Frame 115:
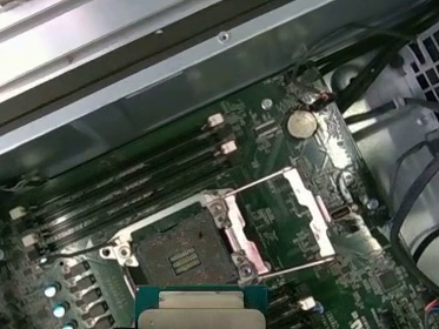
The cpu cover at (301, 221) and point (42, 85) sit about 8.3 inches from each other.
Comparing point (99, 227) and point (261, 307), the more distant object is point (99, 227).
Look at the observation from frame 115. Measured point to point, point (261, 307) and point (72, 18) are 11.1 inches apart.
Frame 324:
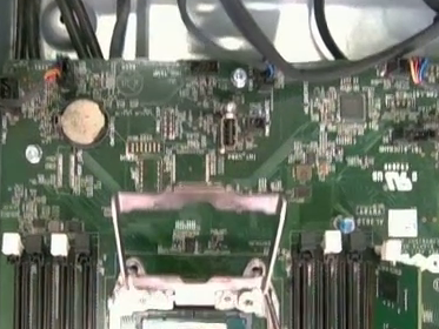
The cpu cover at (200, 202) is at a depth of 8.2 inches.
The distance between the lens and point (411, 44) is 8.4 inches.
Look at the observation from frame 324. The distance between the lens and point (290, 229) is 8.4 inches.
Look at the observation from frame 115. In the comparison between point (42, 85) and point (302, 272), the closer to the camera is point (42, 85).
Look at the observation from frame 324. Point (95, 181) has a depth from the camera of 8.2 inches.
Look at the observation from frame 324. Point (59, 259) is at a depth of 7.5 inches.
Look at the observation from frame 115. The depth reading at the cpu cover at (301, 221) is 13.0 inches.
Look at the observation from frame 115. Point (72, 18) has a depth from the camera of 13.9 inches.
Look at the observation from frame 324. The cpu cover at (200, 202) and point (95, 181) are 1.9 inches apart.
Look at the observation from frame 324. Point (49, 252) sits 7.7 inches from the camera.
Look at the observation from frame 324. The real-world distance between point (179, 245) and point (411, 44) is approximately 5.3 inches.
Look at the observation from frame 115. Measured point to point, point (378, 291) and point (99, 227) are 7.8 inches apart.
